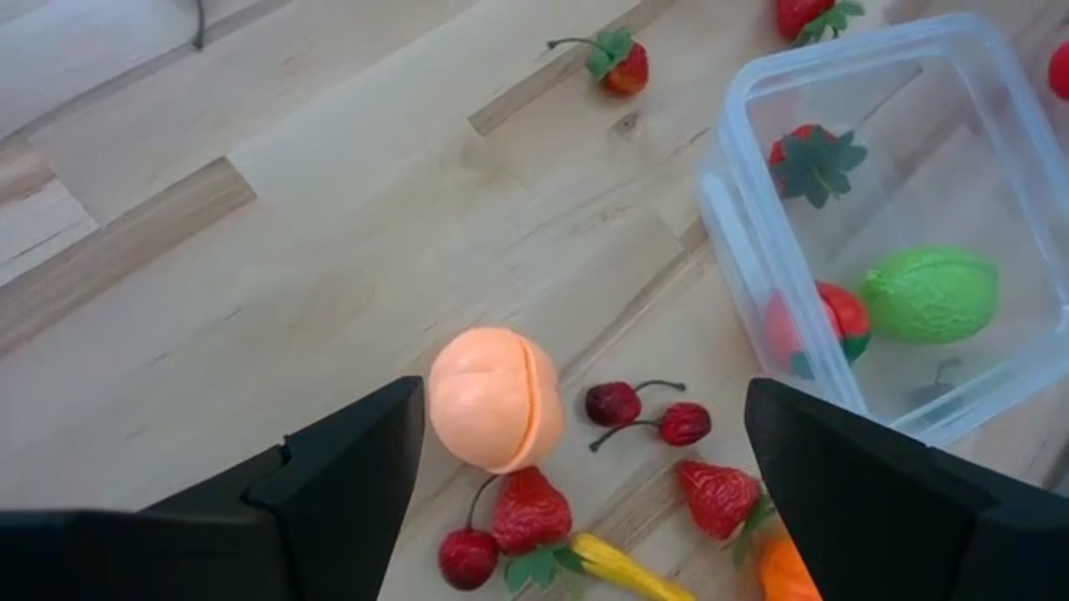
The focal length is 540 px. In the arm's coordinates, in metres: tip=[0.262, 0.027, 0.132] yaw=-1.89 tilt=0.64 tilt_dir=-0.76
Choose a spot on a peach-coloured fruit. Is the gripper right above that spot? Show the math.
Peach-coloured fruit: at (493, 398)
Spot straight below the gripper: (493, 412)
Gap right in the image: about -0.001 m
Gap up in the image: about 0.005 m
Image right, in the arm's axes = (cos(yaw), sin(yaw)) = (cos(-1.89), sin(-1.89)) = (-0.314, -0.949)
Image up, in the arm's axes = (-sin(yaw), cos(yaw)) = (0.949, -0.314)
Move = gap right * image right + gap up * image up = -0.001 * (-0.314, -0.949) + 0.005 * (0.949, -0.314) = (0.005, -0.001) m
Goal = tip + move = (0.262, 0.027) + (0.005, -0.001) = (0.267, 0.026) m
Length of the move = sqrt(0.005^2 + (-0.001)^2) = 0.005 m
Lined up (within 0.02 m)? 0.005 < 0.02, so yes
